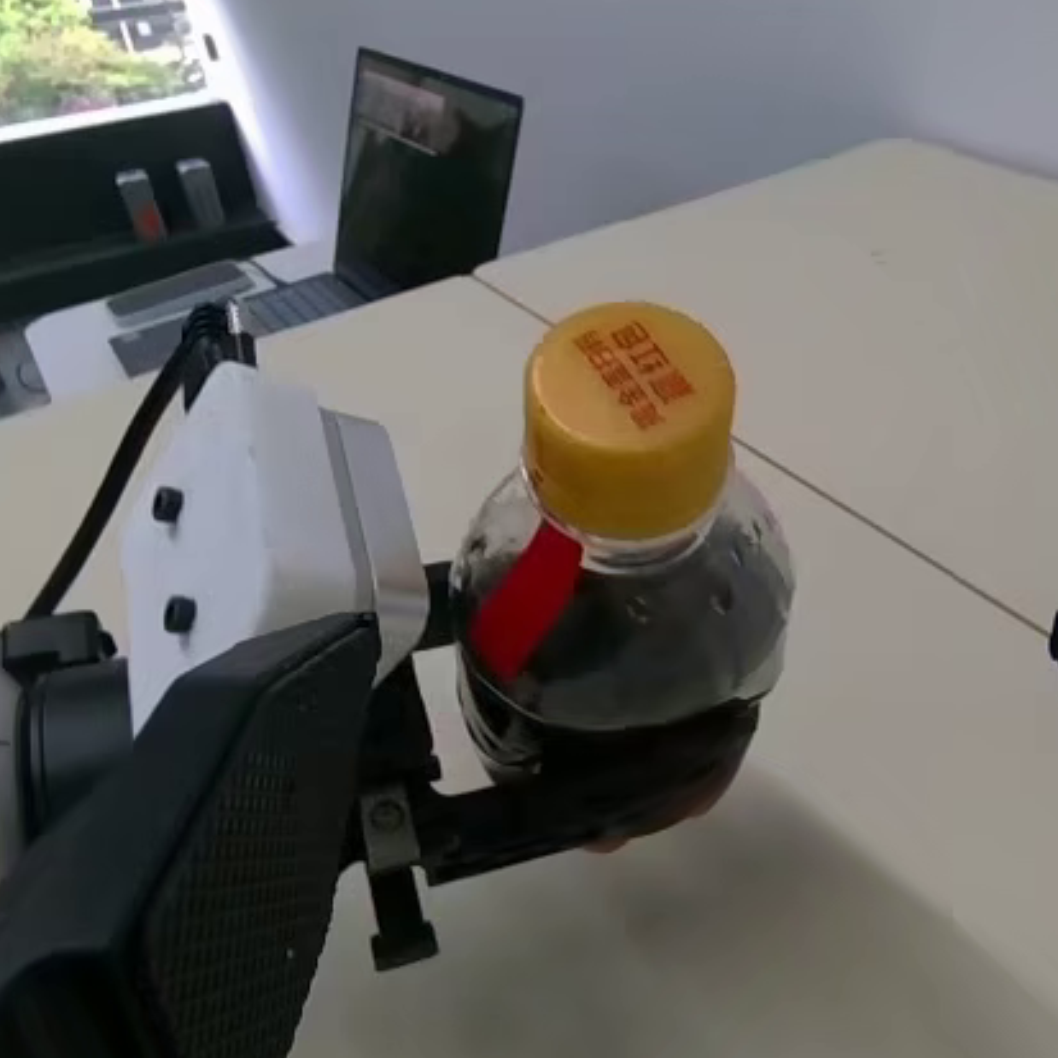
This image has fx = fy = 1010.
How wide is the yellow-orange cap, so I know how far to open the claw (metres)? Number only.
0.026
Find the distance between the yellow-orange cap and the camera. Report lengths in metres. Number only.
0.124
